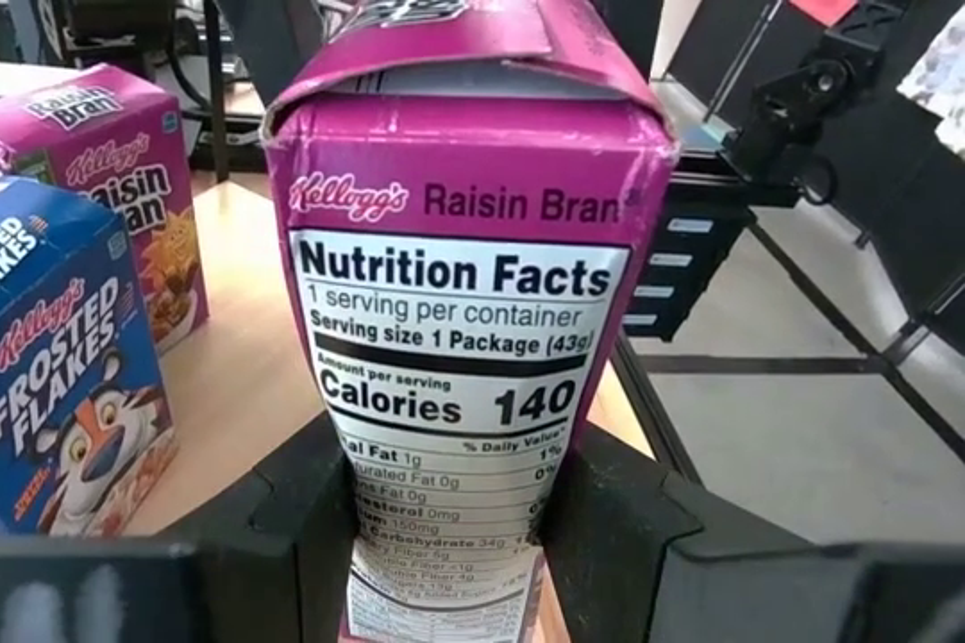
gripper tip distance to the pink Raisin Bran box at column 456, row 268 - 5.2 centimeters
